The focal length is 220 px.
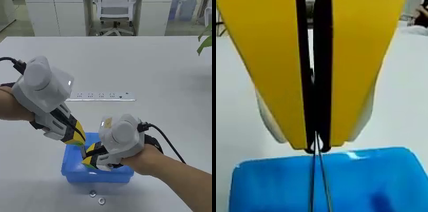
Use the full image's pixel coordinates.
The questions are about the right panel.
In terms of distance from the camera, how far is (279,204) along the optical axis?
14.7cm

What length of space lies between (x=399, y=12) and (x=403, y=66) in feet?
1.280

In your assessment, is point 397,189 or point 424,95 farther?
point 424,95

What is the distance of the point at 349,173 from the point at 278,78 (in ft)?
0.372

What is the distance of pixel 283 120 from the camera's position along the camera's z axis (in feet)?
0.182

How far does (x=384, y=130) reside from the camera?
0.248 meters

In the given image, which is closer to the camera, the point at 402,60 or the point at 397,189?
the point at 397,189

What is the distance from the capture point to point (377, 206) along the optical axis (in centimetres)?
16.0

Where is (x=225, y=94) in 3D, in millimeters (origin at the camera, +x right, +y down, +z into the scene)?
(-139, -19, 303)

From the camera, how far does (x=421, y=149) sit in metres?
0.222

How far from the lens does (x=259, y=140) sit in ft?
0.740

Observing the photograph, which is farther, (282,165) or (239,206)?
(282,165)

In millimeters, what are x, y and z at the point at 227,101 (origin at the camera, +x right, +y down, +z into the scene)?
(-130, -8, 288)

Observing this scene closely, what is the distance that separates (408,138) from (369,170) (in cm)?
10.7

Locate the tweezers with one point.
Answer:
(314,175)

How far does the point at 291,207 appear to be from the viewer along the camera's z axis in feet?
0.495

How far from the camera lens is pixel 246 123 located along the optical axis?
0.817 ft

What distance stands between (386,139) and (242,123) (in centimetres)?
16.4
